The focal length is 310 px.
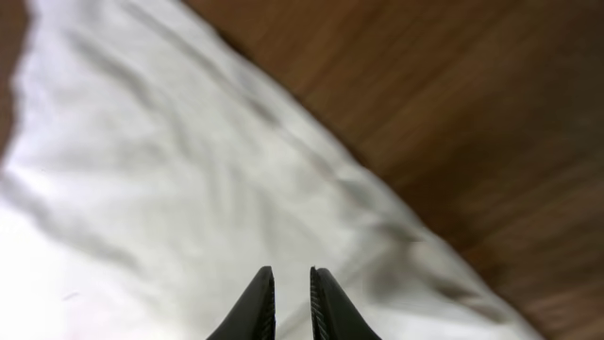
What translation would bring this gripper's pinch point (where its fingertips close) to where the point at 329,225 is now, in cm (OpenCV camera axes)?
(1.3, -1.2, 2.9)

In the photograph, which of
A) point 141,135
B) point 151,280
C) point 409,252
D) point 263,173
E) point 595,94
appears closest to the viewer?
point 595,94

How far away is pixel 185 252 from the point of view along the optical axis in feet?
0.536

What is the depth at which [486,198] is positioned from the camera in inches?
3.85

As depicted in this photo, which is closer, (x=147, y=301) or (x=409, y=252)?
(x=409, y=252)

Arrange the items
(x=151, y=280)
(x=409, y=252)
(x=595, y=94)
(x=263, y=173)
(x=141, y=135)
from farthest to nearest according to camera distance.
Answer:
1. (x=151, y=280)
2. (x=141, y=135)
3. (x=263, y=173)
4. (x=409, y=252)
5. (x=595, y=94)

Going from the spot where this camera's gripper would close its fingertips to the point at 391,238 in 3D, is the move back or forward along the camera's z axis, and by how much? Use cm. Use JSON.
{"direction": "forward", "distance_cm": 1.9}

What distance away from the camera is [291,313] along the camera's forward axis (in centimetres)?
14.1

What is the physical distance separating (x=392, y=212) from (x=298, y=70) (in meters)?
0.063

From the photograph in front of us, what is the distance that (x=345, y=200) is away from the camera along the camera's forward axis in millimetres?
118

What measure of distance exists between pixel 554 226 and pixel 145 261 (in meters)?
0.193

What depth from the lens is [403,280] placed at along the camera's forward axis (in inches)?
4.53

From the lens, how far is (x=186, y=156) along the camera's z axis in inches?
5.87

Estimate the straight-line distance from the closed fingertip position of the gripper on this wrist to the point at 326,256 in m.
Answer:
0.034

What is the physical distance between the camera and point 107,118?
0.168 meters

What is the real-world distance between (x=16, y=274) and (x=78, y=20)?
0.758 feet

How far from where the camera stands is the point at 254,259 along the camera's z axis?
144mm

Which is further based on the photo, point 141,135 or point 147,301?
point 147,301

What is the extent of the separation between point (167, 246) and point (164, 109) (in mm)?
75

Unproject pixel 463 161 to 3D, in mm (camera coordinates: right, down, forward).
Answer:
(53, -3, 98)

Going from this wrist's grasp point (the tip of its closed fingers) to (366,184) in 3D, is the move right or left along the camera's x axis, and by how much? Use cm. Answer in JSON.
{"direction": "right", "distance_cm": 2.5}

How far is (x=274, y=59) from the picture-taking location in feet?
0.391

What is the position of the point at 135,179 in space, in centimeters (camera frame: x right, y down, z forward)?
(-9.1, 0.6, 16.9)

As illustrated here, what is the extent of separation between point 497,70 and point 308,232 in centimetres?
8.7

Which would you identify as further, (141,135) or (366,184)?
(141,135)

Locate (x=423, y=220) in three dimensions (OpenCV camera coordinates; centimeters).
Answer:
(4.4, 1.8, 10.8)

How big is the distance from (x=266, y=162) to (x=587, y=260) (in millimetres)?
111
